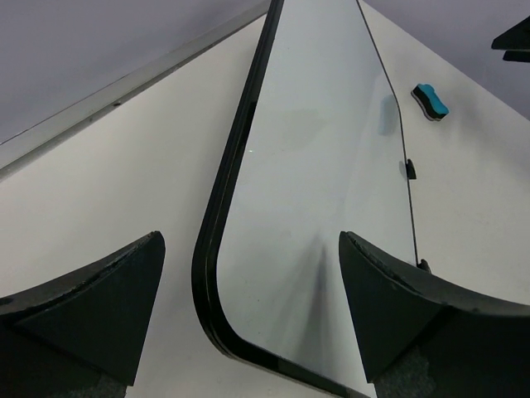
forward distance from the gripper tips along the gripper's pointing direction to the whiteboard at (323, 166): 5.4 cm
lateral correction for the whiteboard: Right
